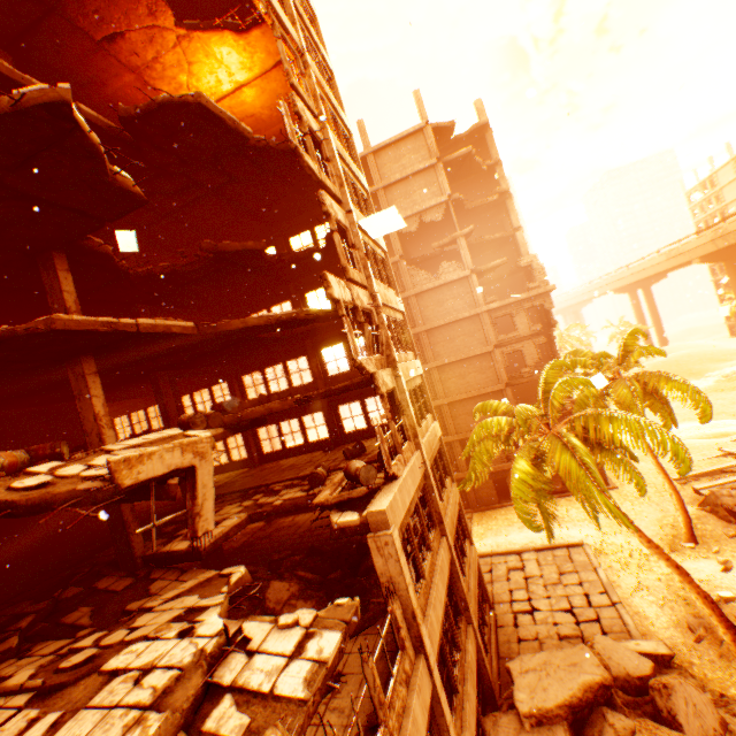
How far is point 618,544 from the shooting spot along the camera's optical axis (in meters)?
20.0

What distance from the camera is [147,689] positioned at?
459 cm

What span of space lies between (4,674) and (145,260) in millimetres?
16943

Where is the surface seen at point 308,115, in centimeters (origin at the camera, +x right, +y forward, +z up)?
(-190, 1181, 810)

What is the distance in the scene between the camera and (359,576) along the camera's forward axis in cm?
1044

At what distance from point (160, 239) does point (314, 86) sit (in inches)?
374

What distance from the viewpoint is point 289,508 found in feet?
37.9

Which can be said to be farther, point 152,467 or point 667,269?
point 667,269

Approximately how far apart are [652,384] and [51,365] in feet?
89.7

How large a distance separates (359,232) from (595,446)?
11.9 metres

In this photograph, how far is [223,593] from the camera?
23.9 ft

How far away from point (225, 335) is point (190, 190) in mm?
6022

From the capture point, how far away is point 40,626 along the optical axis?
26.1ft

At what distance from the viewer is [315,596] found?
1001cm

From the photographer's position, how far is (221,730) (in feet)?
13.4

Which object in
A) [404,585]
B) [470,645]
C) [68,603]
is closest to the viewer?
[404,585]

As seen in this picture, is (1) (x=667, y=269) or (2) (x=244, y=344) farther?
(1) (x=667, y=269)

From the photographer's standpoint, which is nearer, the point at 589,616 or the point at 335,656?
the point at 335,656

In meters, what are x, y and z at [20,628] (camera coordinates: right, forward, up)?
(-7.27, 7.69, -5.44)

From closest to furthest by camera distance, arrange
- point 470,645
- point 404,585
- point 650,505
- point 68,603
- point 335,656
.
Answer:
point 335,656
point 404,585
point 68,603
point 470,645
point 650,505

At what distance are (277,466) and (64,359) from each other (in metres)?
10.1

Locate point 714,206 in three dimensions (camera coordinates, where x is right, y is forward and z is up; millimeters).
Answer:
(64599, 68562, 30103)

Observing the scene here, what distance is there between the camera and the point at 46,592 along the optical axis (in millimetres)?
9570
